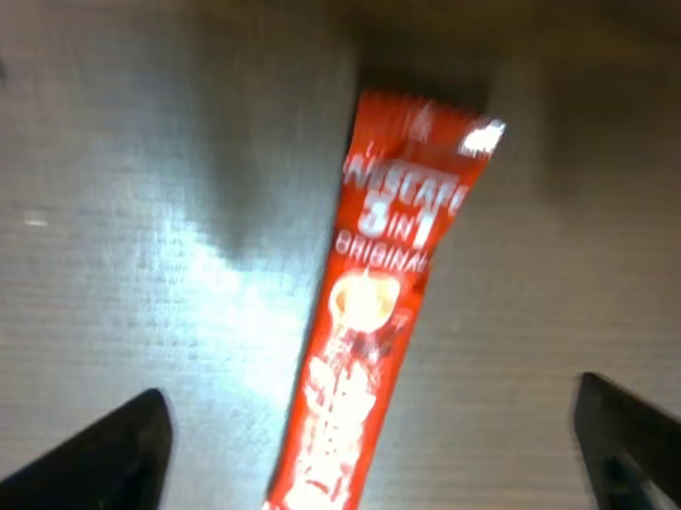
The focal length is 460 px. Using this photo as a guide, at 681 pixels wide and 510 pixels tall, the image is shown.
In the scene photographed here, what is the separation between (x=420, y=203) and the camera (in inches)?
4.35

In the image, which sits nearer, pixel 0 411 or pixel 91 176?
pixel 91 176

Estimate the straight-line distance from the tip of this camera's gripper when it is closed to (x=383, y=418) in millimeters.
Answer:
57

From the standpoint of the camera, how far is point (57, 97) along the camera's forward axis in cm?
10.7

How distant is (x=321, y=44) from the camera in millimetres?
104

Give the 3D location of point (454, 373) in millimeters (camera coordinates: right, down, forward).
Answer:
(37, 38, 147)

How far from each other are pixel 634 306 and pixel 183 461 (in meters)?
0.16

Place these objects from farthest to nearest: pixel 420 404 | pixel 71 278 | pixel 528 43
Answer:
pixel 420 404 > pixel 71 278 > pixel 528 43

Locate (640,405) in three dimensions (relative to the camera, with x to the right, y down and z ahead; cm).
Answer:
(5.0, 2.5, 7.4)

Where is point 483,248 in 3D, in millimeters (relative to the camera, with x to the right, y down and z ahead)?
(40, -2, 129)

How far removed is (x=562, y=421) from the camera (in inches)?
6.26

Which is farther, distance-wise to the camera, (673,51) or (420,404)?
(420,404)

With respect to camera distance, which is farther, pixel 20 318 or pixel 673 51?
pixel 20 318

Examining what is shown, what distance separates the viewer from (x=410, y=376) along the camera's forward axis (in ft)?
0.48

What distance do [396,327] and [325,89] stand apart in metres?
0.07

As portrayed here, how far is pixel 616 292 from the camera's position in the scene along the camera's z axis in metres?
0.14

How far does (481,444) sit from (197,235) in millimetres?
120

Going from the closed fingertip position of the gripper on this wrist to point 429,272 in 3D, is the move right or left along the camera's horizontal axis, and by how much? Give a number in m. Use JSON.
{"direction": "right", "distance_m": 0.021}

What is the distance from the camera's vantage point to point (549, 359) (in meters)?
0.15

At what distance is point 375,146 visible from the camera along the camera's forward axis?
107 millimetres

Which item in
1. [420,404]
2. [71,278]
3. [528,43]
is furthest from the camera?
[420,404]

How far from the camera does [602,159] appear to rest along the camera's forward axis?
119 millimetres

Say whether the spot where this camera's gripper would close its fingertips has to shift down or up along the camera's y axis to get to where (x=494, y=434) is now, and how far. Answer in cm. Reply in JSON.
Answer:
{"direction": "down", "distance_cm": 2.9}

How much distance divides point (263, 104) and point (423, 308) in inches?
2.84

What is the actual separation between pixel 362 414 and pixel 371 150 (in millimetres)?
80

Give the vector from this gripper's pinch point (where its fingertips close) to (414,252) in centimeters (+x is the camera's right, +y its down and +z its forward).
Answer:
(1.5, -3.5, 2.2)

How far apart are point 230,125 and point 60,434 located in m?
0.12
